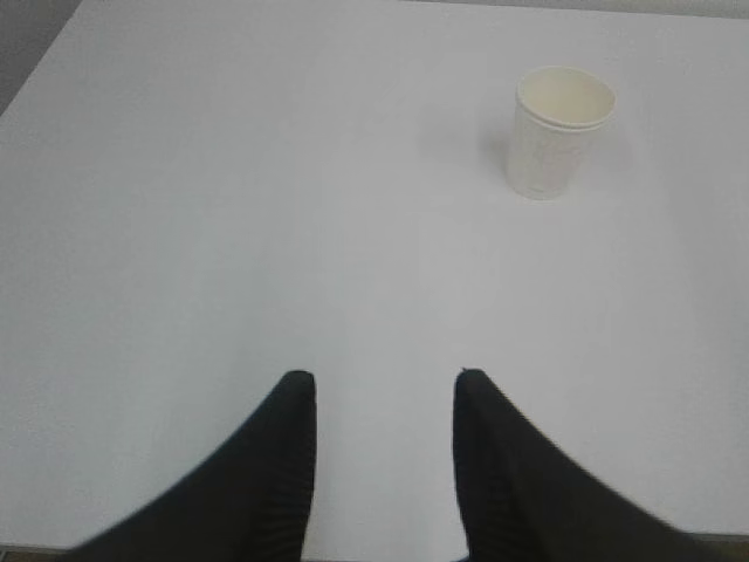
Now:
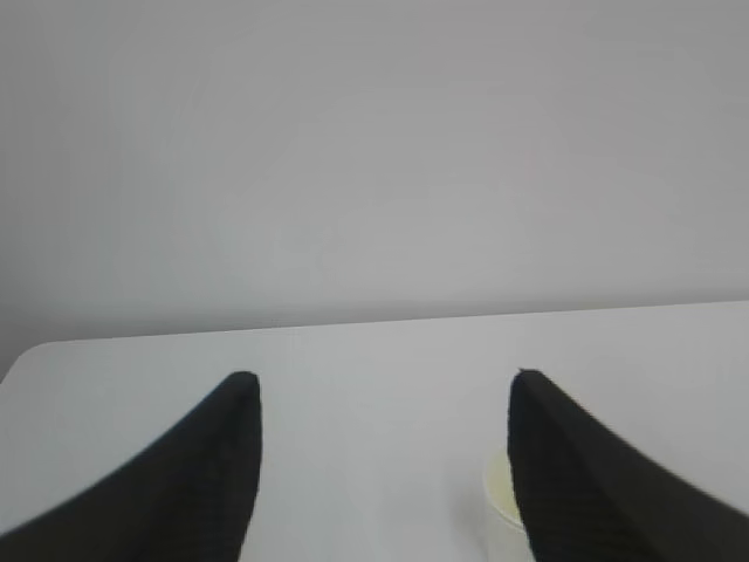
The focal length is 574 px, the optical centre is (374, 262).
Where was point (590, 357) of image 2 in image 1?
[636, 44]
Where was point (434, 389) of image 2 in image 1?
[481, 54]
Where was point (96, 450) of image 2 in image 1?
[172, 65]
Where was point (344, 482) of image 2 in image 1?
[391, 110]
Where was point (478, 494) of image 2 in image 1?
[507, 130]
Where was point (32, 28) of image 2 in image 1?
out of view
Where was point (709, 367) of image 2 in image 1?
out of view
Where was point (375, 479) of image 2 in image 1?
[418, 111]
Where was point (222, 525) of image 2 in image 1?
on the gripper
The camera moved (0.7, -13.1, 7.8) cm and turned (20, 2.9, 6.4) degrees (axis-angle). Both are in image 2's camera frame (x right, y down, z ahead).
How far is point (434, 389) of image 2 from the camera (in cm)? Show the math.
Same point in image 1: (481, 54)
Lens distortion: small
Corrected for the turn = (481, 54) rotated by (-20, -2.9, -6.4) degrees = (434, 255)
Shift in y = 255 - 389 = -134 px
Pixels from centre = 255 - 262 = -7 px
Depth = (focal length * move down - pixels from centre * move ahead) / shift = (574 * (-13.1) - (-7) * 7.8) / (-134) = (-7519.4 - (-54.6)) / (-134) = -7464.8 / (-134) = 55.7 cm
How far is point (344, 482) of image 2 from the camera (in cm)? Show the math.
Same point in image 1: (391, 110)
Lens distortion: small
Corrected for the turn = (391, 110) rotated by (-20, -2.9, -6.4) degrees = (356, 314)
Shift in y = 314 - 482 = -168 px
Pixels from centre = 314 - 262 = 52 px
Depth = (focal length * move down - pixels from centre * move ahead) / shift = (574 * (-13.1) - 52 * 7.8) / (-168) = (-7519.4 - 405.6) / (-168) = -7925 / (-168) = 47.2 cm
